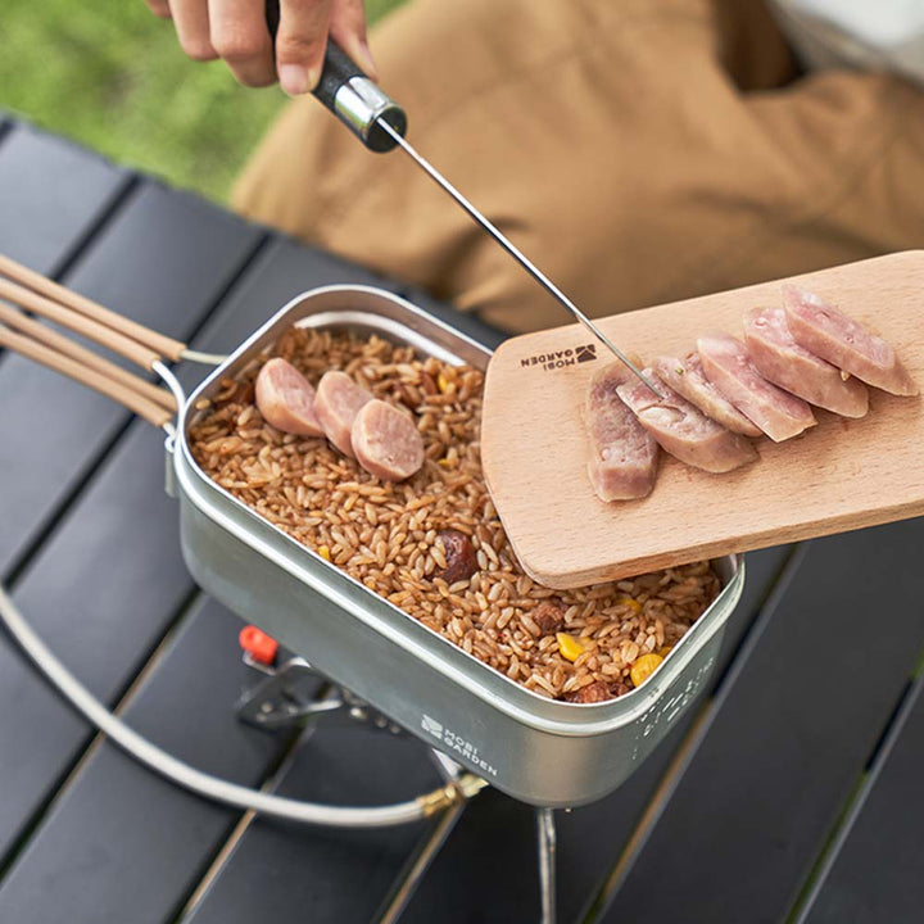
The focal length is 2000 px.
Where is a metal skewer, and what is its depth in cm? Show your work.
Pixel: (511, 248)
Edge pixels: (380, 119), (662, 397)
Span in the image = √((662 − 380)² + (397 − 119)²) = 396 px
True span ≈ 12.3 cm
Depth = focal length × true span / span in the image = 2000 × 12.3 / 396 = 62.1 cm
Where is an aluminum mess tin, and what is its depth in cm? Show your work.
Pixel: (404, 644)
Edge pixels: (189, 402), (620, 783)
Span in the image = √((620 − 189)² + (783 − 402)²) = 575 px
True span ≈ 17.6 cm
Depth = focal length × true span / span in the image = 2000 × 17.6 / 575 = 61.2 cm
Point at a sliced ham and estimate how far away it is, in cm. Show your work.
Pixel: (684, 427)
Edge pixels: (620, 385), (742, 465)
Span in the image = √((742 − 620)² + (465 − 385)²) = 146 px
True span ≈ 4.4 cm
Depth = focal length × true span / span in the image = 2000 × 4.4 / 146 = 60.3 cm
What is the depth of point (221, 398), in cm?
65.0
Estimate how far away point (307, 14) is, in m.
0.660
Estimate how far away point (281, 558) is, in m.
0.612
